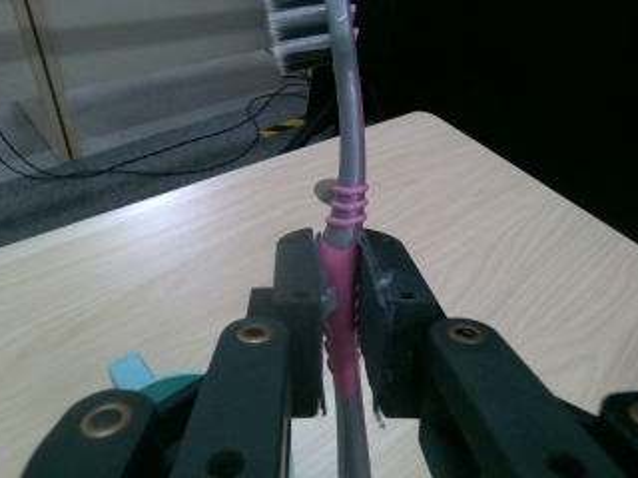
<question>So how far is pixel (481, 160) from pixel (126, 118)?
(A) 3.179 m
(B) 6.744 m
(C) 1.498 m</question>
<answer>C</answer>
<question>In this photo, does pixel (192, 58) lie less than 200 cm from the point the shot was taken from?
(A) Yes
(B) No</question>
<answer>A</answer>
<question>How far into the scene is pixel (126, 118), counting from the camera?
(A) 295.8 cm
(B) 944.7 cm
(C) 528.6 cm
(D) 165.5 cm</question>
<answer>D</answer>
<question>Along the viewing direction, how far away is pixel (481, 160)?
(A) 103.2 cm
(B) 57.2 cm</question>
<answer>B</answer>
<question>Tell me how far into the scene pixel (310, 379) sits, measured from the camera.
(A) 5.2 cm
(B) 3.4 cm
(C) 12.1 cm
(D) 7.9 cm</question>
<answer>D</answer>
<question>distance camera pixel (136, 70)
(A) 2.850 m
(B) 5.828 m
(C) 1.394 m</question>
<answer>C</answer>
